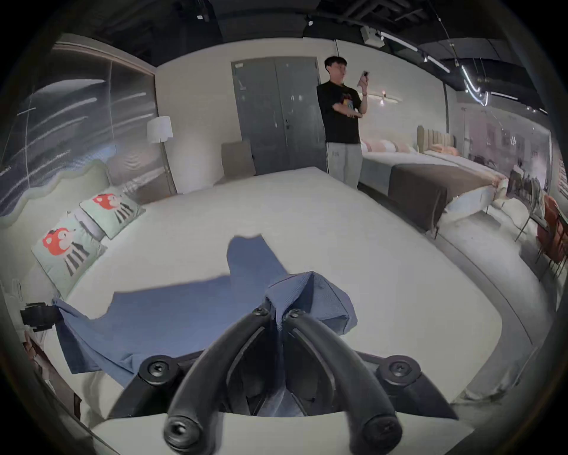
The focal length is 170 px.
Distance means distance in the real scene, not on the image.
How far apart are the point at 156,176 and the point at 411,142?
488.9 cm

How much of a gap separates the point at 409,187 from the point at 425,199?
0.23m

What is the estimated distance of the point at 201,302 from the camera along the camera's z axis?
310 millimetres

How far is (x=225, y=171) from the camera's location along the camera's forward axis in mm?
1856

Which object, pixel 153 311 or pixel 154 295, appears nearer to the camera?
pixel 153 311

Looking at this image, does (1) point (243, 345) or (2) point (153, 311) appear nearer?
(1) point (243, 345)

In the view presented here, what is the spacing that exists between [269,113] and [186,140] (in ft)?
4.75

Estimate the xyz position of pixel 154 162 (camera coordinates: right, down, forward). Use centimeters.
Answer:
(-194.7, -98.9, 191.0)

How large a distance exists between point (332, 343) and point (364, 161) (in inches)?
92.84

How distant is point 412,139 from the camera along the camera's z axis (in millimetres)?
2757

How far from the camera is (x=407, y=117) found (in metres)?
2.49

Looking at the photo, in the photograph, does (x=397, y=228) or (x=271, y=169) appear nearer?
(x=397, y=228)

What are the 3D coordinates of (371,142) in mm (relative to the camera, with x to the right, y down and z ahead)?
(1424, -1400, 2264)

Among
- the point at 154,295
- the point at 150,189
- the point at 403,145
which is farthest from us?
the point at 403,145

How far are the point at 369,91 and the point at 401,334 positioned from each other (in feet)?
12.15

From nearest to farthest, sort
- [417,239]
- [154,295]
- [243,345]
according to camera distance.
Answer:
[243,345], [154,295], [417,239]

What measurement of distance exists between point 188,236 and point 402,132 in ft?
12.97

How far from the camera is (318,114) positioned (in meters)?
2.42

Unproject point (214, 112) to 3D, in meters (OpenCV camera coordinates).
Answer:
(-1.121, -1.862, 2.131)

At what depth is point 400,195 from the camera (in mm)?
1396

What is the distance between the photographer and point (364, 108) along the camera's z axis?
3.741ft

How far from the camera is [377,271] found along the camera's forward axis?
0.34 metres

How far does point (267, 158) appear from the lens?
2.69 m
